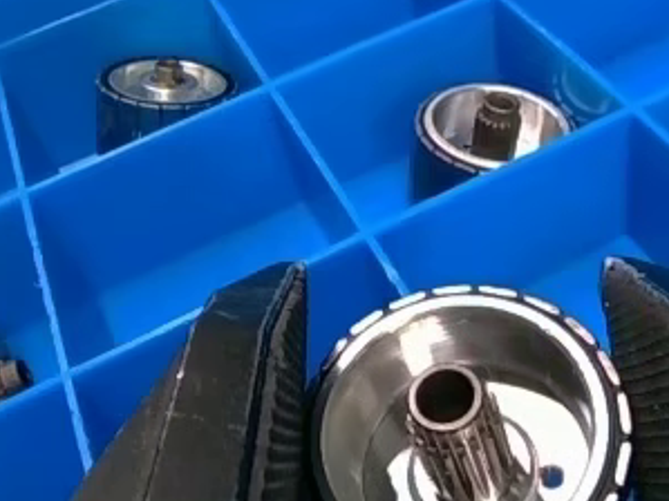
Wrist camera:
Based on this photo, what's the distance between the metal roller located at (473, 464) and the point at (218, 164) (cm)? -> Approx. 11.8 cm
Distance of the point at (45, 1) relative to the point at (401, 5) (cm)? -> Approx. 9.0 cm
How far from the camera would you say the metal roller located at (473, 464) is (cm)? -> Approx. 8.3 cm
Depth reading at the point at (218, 164) (cm)? -> Approx. 18.8 cm
